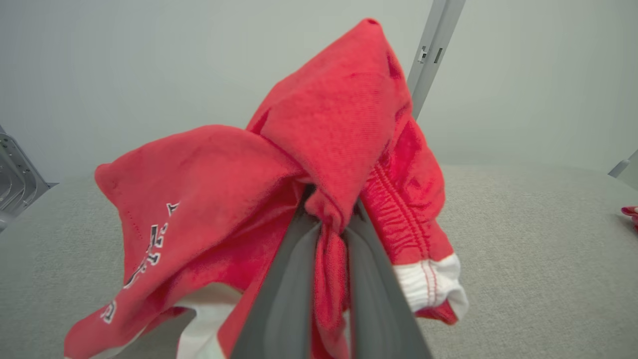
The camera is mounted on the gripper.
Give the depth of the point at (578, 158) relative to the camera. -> About 0.872 m.
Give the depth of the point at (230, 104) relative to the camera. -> About 0.576 m.
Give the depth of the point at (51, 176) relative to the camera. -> About 0.629 m.
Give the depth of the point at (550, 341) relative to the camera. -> About 0.207 m.
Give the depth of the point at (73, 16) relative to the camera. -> About 0.422 m.
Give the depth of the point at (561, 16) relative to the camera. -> About 0.539 m.
